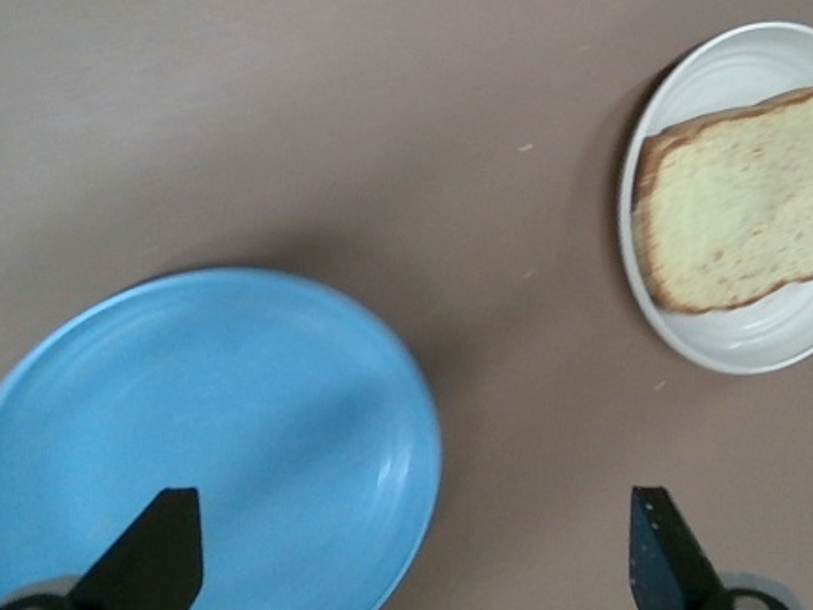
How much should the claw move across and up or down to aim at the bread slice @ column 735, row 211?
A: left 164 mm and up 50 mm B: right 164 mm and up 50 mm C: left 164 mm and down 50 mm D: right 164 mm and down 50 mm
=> B
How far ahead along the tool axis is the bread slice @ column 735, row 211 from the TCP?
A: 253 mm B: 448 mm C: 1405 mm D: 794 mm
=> A
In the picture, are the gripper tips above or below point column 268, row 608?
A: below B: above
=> B
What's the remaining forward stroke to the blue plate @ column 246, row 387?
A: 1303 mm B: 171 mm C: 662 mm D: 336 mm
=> B
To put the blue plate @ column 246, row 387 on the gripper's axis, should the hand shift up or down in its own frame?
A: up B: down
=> B
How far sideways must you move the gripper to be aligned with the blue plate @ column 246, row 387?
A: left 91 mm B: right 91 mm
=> A
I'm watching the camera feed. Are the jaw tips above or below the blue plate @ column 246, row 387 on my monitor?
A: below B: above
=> A
